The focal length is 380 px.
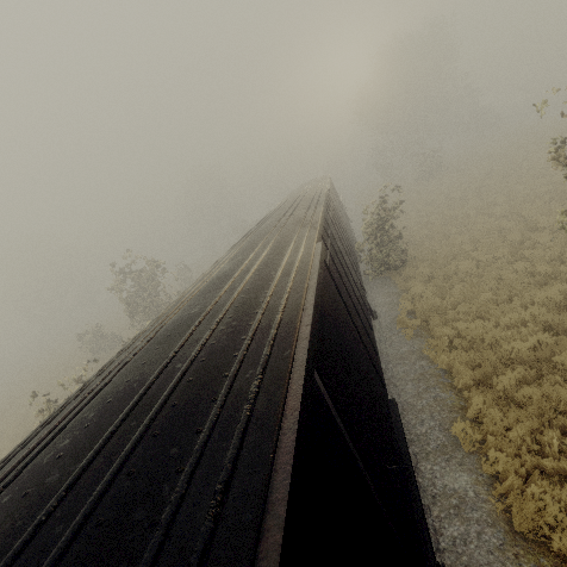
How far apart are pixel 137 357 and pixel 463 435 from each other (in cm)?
669

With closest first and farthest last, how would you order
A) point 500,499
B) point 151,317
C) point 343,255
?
1. point 500,499
2. point 343,255
3. point 151,317

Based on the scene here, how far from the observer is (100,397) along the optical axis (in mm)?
3697

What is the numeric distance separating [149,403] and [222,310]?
1.89 metres

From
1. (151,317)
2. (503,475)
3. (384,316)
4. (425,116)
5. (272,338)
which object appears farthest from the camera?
(425,116)

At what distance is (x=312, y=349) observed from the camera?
341 centimetres

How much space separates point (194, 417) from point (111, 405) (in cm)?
109

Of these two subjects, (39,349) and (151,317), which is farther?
(39,349)

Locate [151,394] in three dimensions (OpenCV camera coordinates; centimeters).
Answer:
(-113, 94, 323)

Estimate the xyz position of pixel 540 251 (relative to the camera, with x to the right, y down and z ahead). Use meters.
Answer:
(9.06, -1.18, 14.35)

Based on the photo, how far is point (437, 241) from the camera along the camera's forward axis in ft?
67.3

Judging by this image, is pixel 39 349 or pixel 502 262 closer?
pixel 502 262

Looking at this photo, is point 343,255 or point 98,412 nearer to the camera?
point 98,412

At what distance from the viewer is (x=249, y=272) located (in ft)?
20.5

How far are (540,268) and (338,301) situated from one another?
9.29 metres

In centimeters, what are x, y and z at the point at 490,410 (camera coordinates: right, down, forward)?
(438, 268, 876)

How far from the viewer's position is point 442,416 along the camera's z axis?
9.13 m

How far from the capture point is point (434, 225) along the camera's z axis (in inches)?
904
